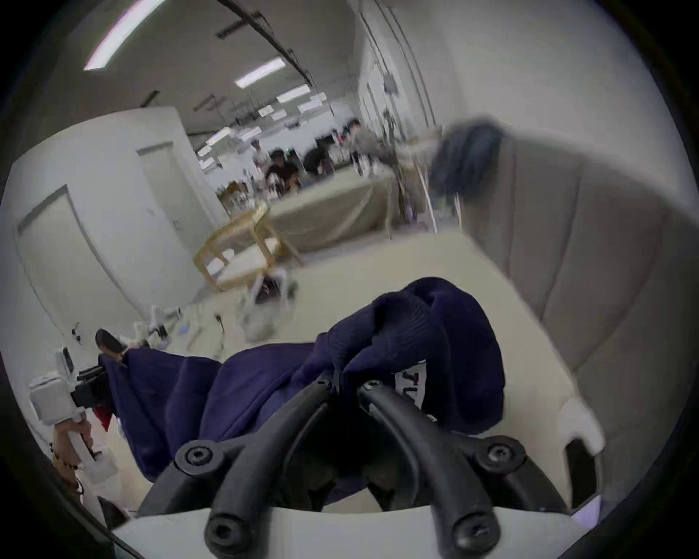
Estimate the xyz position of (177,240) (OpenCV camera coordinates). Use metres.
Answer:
(-2.528, -0.595, 2.322)

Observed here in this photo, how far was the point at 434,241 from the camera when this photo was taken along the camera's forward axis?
706 millimetres

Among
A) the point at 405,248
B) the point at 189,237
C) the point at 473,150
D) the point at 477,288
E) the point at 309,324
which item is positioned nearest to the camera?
the point at 473,150

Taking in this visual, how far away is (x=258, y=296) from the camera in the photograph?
2.245ft

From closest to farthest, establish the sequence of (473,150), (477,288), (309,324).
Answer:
(473,150), (477,288), (309,324)

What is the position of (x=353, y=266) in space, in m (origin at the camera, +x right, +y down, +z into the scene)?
(0.015, -0.049, 0.748)

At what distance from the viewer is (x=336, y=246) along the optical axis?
1.964 metres

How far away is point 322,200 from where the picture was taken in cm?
167.9

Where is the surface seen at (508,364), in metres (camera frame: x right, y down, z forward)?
(0.316, 0.167, 0.309)

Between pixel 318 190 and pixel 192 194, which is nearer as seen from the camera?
pixel 318 190

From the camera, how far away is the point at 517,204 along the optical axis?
288mm

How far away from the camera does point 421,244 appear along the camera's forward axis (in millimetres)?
720

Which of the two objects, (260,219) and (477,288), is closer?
(477,288)

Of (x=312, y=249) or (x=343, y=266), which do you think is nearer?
(x=343, y=266)

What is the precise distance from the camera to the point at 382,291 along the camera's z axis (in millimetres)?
599

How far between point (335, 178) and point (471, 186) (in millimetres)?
2064

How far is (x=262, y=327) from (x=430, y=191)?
63.8cm

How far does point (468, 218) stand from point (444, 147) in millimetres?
219

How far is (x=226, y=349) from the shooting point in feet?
2.024

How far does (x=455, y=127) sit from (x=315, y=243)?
1.655 meters

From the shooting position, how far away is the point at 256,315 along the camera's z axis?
60.6cm

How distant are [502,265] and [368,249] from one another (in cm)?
50.1

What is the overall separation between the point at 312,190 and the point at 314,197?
1.313ft
